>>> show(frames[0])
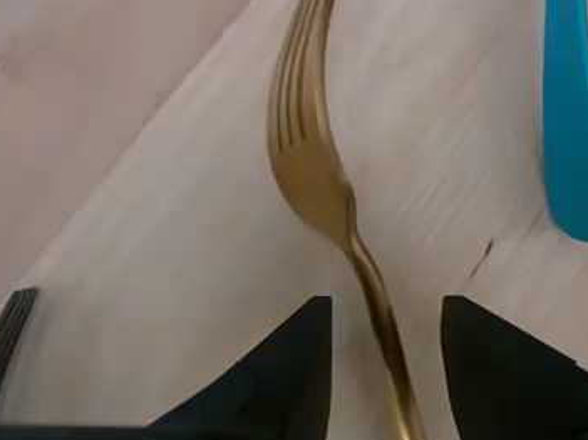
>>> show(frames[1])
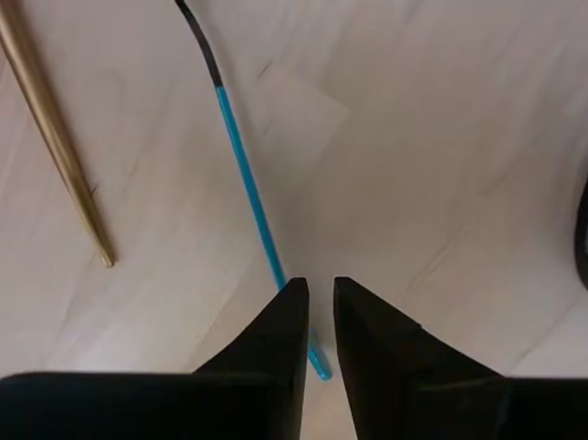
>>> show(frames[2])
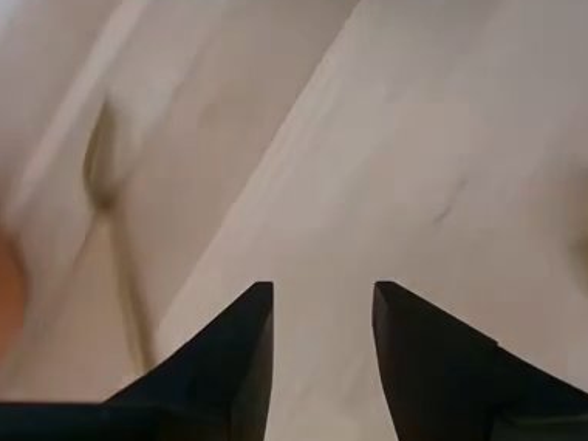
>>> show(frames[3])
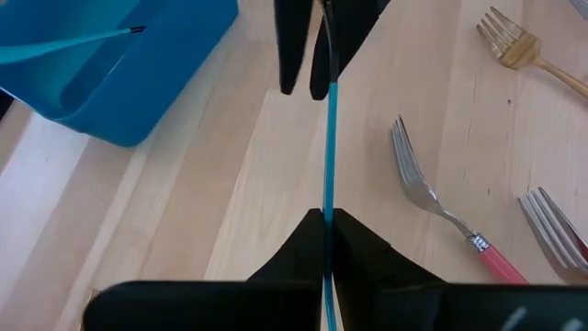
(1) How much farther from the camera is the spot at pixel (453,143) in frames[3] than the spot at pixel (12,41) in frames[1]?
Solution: 103 mm.
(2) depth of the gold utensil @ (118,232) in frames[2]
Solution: 220 mm.
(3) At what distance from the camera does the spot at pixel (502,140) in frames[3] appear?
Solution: 210 mm.
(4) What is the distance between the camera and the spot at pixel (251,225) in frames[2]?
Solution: 211 mm.
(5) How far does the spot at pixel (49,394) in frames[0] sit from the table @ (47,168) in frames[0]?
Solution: 45 mm.
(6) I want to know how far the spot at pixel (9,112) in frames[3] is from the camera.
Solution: 281 mm.
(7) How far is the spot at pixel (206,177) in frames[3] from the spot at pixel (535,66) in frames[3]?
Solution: 267 mm.
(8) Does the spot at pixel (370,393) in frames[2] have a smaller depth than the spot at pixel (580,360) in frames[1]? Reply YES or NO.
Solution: NO.
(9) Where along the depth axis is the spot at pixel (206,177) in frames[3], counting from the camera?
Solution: 231 mm.
